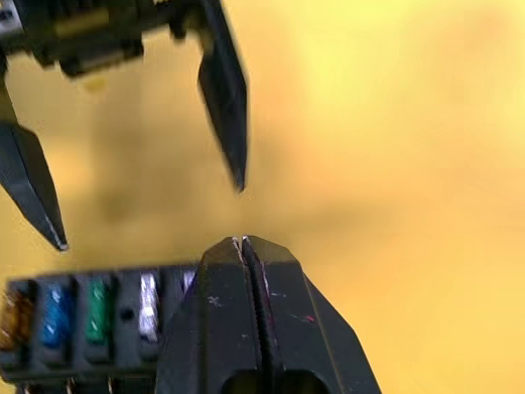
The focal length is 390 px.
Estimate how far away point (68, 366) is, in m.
0.135
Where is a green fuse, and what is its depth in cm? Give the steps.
Position in the image: (99, 322)
Opposite edges: (98, 281), (98, 344)
Size in the image = 344 − 281 = 63 px
Real size ≈ 2.2 cm
Depth = focal length × real size ÷ size in the image = 390 × 2.2 ÷ 63 = 13.6 cm
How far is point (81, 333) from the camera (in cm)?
13.9
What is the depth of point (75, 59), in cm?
17.8
